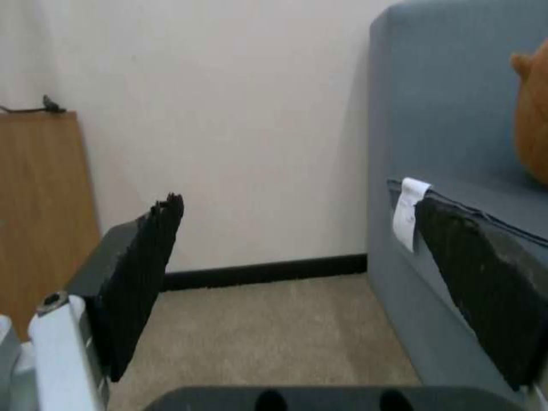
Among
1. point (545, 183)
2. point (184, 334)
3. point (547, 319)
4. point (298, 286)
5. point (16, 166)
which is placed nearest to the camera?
point (547, 319)

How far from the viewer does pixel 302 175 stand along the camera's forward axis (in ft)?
2.76

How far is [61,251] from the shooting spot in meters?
0.68

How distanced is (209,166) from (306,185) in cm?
29.7

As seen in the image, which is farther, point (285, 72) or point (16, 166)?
point (285, 72)

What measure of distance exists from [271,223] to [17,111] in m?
0.69

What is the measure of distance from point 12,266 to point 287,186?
0.65 m

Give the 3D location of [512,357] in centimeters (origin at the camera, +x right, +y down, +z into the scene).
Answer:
(6.7, 3.2, 7.8)

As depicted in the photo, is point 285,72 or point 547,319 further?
point 285,72

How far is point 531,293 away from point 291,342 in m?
0.64

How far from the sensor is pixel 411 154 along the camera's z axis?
0.66 m

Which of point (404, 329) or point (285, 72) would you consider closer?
point (404, 329)

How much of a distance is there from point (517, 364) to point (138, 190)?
0.89 meters

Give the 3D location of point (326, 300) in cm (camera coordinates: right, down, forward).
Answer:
(14.9, 20.1, 79.0)

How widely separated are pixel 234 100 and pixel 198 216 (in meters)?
0.28

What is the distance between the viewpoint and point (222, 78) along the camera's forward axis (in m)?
0.78

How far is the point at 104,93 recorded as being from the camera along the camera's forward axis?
0.78 metres

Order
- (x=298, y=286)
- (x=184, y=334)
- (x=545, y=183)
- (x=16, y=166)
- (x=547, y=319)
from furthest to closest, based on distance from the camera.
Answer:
(x=298, y=286)
(x=184, y=334)
(x=16, y=166)
(x=545, y=183)
(x=547, y=319)

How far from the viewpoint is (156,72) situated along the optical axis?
775mm

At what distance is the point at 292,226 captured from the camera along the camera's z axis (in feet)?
2.85

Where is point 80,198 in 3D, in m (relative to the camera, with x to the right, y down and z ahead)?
(-0.533, -0.016, 0.758)

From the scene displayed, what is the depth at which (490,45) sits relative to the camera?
62.8 cm

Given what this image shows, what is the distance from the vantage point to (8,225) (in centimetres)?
55.0
